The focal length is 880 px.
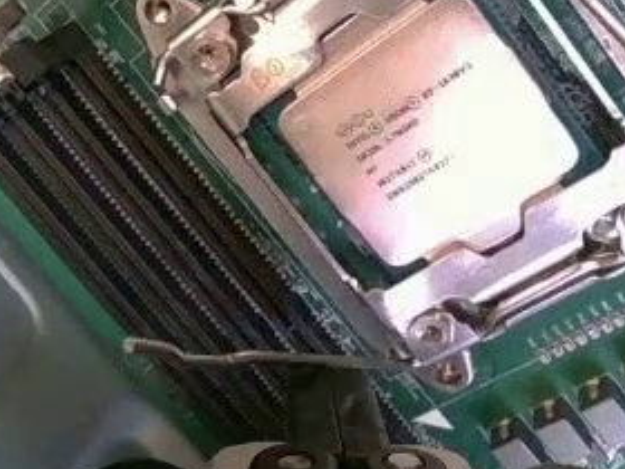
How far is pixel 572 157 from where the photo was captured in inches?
6.08

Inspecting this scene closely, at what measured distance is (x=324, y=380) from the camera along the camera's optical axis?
0.492ft

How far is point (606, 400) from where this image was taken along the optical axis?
0.581 feet

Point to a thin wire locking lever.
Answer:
[255,358]

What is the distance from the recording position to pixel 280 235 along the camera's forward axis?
0.178m

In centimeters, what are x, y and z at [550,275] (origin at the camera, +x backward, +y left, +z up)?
(-16.8, -4.4, -0.7)

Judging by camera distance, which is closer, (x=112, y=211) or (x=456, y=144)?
(x=456, y=144)

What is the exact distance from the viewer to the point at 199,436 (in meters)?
0.208

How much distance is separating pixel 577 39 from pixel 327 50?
1.67 inches

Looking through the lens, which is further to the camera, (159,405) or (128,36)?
(159,405)

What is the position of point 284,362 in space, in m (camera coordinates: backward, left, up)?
(-0.191, 0.006, -0.027)

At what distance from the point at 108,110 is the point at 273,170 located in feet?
0.114

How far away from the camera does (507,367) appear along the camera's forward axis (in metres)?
0.184

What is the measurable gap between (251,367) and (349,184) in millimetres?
53

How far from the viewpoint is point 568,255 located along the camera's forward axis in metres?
0.166

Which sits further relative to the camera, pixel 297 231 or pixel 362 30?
pixel 297 231

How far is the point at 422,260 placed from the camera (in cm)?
17.0

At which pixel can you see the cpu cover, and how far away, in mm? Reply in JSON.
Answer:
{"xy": [213, 59], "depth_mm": 160}

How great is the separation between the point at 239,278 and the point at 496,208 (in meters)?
0.055
